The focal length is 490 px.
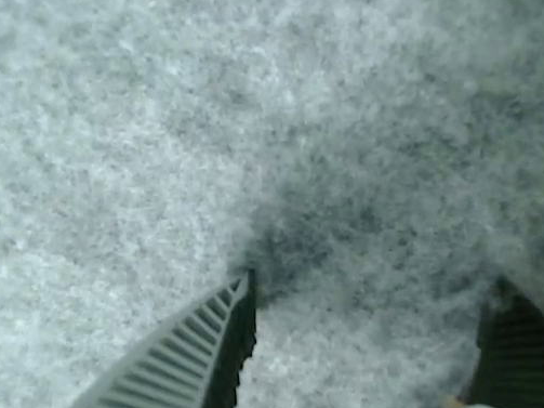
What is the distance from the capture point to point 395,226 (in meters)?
0.111

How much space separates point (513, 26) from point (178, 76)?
6.7cm

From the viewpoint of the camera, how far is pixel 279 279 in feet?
0.382

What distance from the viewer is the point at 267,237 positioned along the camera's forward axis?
0.113 m

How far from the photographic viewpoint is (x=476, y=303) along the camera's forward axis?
0.116 m

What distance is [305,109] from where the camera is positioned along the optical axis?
0.335 ft

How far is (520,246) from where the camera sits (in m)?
0.111

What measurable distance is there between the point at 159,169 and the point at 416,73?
58 mm

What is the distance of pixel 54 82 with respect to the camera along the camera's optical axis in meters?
0.102

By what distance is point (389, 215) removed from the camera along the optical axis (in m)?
0.110

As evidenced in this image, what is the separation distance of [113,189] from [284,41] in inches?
1.94

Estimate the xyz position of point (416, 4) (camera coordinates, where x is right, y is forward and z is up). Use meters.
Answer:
(0.028, 0.095, 0.039)

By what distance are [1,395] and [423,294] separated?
0.363ft

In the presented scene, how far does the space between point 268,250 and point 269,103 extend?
0.034 m

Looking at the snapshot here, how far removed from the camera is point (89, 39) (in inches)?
3.87

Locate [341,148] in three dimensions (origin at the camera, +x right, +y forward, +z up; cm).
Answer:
(1.5, 10.5, 1.2)

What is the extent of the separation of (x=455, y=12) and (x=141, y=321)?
0.323 ft

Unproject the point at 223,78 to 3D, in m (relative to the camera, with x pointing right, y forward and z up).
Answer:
(-0.010, 0.100, 0.026)
